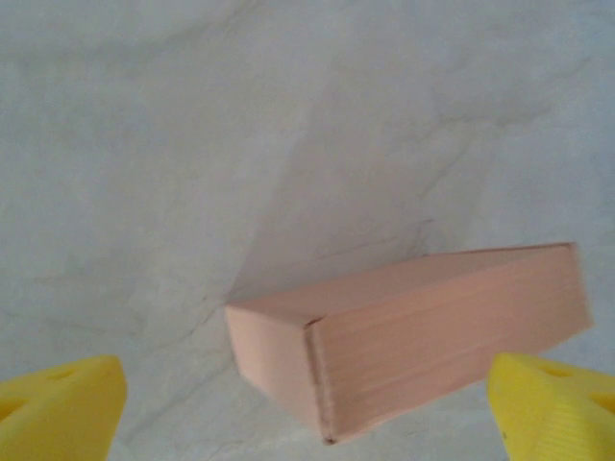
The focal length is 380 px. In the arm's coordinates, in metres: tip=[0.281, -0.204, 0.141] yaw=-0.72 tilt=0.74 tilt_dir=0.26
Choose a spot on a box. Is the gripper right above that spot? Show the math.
Box: pixel (351, 351)
Spot straight below the gripper: (197, 326)
Offset right in the picture: about 0.028 m
Offset up in the picture: about 0.000 m
Picture right, in the arm's axes = (cos(yaw), sin(yaw)) = (cos(-0.72), sin(-0.72)) = (0.752, -0.659)
Picture up, in the arm's axes = (-sin(yaw), cos(yaw)) = (0.659, 0.752)
Move = offset right * picture right + offset up * picture up = 0.028 * (0.752, -0.659) + 0.000 * (0.659, 0.752) = (0.021, -0.018) m
Target = tip + move = (0.281, -0.204) + (0.021, -0.018) = (0.302, -0.222) m
Length of the move = sqrt(0.021^2 + (-0.018)^2) = 0.028 m
Lined up (within 0.02 m)? 0.028 >= 0.02, so no
